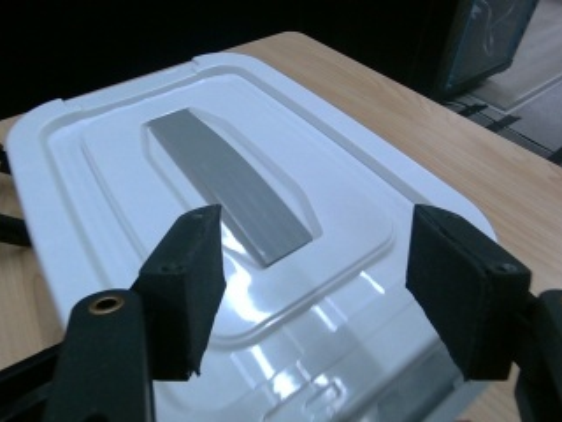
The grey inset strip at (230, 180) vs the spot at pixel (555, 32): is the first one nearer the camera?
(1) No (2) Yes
2
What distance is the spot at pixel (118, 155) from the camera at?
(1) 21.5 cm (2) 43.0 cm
1
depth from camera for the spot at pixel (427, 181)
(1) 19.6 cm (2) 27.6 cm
1
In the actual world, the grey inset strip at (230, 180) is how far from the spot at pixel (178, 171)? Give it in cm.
3.0 cm
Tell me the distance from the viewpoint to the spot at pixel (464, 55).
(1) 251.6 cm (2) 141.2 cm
2
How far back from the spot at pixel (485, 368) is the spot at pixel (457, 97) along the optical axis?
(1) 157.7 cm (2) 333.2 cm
1
